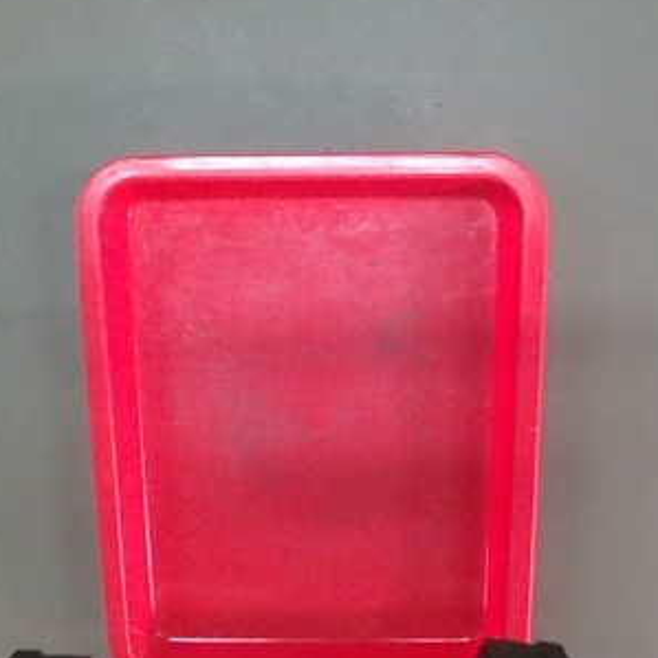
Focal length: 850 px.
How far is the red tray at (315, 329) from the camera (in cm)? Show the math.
Real size ~ 26.4 cm
Edges: (91, 424), (538, 424)
Size in the image = 538 - 91 = 447 px
Depth = focal length * real size / size in the image = 850 * 26.4 / 447 = 50.2 cm
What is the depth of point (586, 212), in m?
0.50
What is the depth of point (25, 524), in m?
0.55
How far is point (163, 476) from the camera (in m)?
0.54
